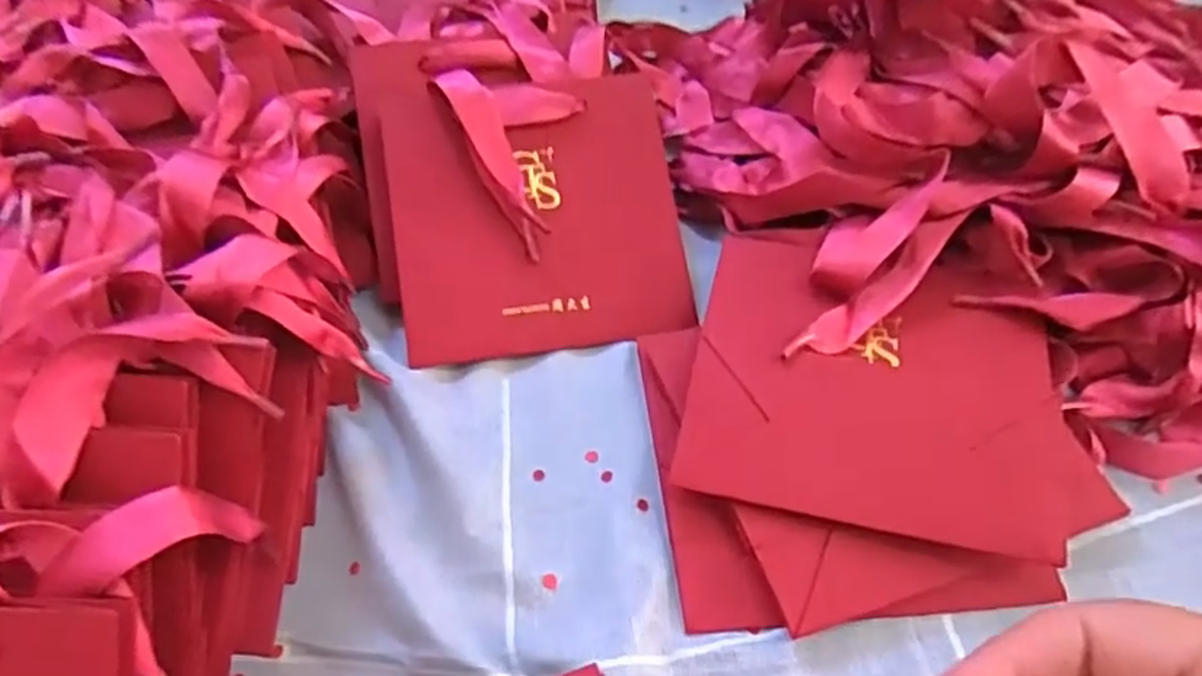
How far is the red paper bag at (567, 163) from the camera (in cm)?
39.8
